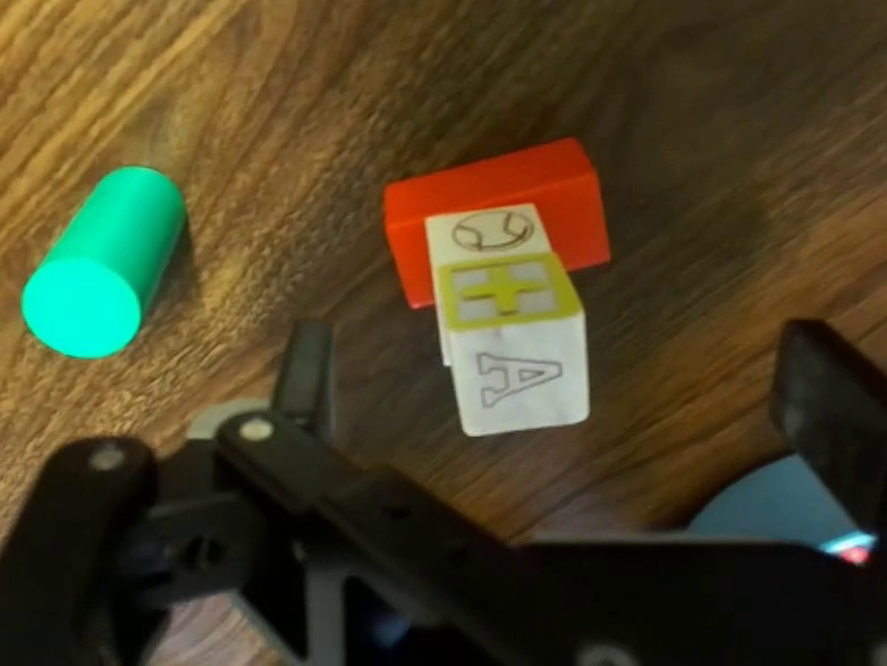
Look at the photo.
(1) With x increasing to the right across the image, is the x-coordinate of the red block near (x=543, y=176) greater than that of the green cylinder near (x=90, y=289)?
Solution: Yes
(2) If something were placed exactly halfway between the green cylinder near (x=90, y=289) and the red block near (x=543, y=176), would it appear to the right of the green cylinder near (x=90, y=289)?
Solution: Yes
